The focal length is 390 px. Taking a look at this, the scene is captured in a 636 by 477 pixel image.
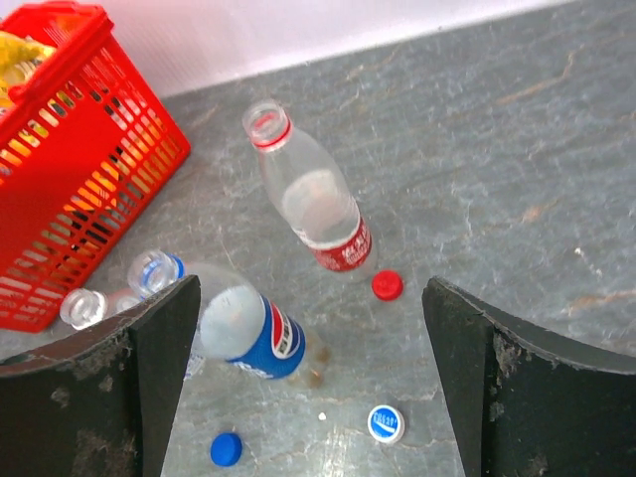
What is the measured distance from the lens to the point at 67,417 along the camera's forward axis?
6.9cm

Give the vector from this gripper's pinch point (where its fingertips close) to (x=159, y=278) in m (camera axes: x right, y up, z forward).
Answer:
(-0.088, -0.005, 0.073)

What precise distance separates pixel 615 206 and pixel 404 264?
20.6 centimetres

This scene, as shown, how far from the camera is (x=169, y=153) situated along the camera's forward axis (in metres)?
0.632

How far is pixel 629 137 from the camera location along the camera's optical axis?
1.298ft

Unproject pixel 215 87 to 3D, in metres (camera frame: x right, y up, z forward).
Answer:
(-0.196, 0.294, 0.750)

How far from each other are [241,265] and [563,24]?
524 mm

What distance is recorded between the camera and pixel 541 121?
44.4 cm

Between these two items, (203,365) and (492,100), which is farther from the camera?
(492,100)

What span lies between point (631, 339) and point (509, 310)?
0.091 meters

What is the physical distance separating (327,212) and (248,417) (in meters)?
0.236

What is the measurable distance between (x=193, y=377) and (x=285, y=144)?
0.313 metres

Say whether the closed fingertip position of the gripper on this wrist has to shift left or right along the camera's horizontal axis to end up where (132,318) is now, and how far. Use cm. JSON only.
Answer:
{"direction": "left", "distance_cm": 4.6}

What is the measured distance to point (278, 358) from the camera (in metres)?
0.310

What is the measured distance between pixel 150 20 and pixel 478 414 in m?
0.810

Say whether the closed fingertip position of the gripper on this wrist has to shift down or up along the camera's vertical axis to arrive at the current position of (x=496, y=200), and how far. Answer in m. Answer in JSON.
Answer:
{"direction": "up", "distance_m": 0.060}

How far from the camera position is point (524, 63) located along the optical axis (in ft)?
1.624

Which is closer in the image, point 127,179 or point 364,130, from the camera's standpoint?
point 364,130

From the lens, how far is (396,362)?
37.4cm

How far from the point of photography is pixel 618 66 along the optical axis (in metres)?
0.442

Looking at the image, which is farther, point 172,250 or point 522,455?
point 172,250

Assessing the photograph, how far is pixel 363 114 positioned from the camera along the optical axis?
0.558m

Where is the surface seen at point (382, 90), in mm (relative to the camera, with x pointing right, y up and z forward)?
(96, 218, 568)

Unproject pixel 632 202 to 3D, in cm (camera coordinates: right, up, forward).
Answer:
(29.9, 3.6, 36.4)

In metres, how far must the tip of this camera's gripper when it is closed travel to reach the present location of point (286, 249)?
0.343

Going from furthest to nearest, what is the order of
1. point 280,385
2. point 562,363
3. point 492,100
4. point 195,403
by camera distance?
point 492,100, point 195,403, point 280,385, point 562,363

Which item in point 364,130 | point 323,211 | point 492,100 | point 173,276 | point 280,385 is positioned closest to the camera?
point 173,276
